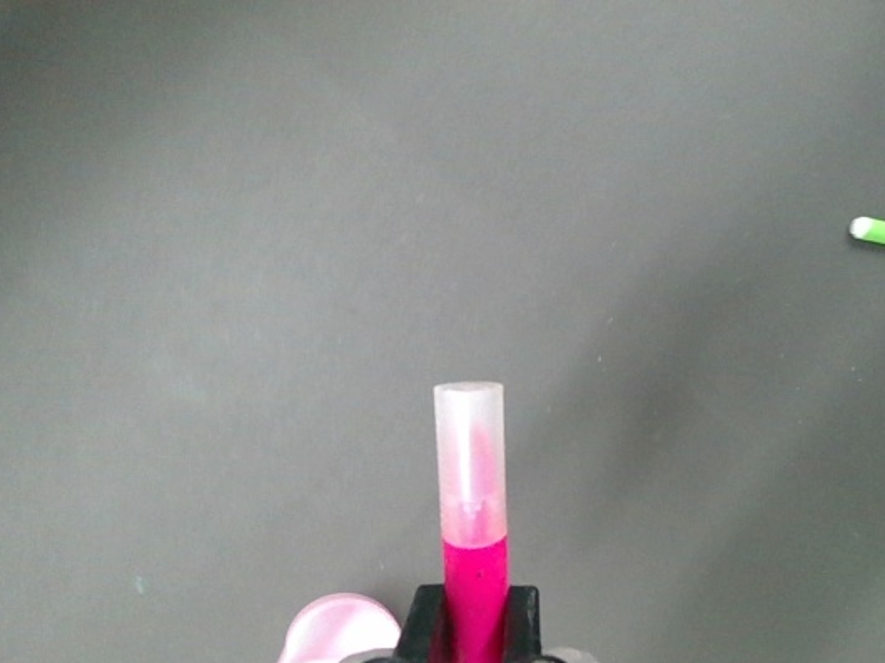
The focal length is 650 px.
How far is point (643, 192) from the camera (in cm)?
44.5
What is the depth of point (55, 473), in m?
0.413
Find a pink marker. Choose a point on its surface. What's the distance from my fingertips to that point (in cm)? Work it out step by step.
Where the fingertips would meet: at (478, 652), depth ≈ 16.4 cm
Pink marker: at (468, 408), depth ≈ 14.2 cm
Forward = object depth − fingertip depth = 14.2 − 16.4 = -2.2 cm
Right of the fingertips ≈ -0.1 cm
Down from the fingertips ≈ -6.2 cm
Total distance = √(forward² + right² + down²) = √((-2.2)² + (-0.1)² + (-6.2)²) = 6.6 cm
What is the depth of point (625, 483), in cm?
47.2
